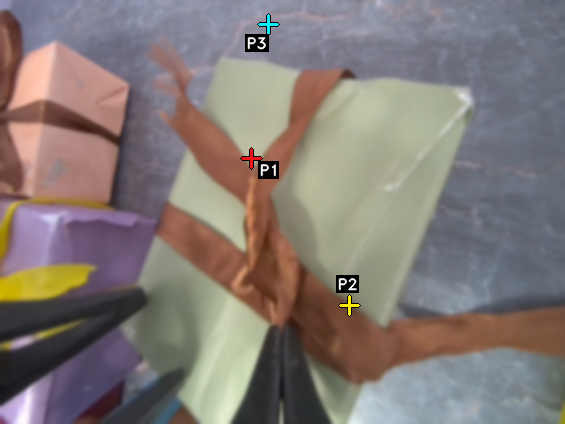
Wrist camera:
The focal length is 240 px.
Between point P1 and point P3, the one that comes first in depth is point P1.
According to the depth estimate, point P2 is 3.7 inches from the camera.
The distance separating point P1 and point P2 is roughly 3.0 inches.
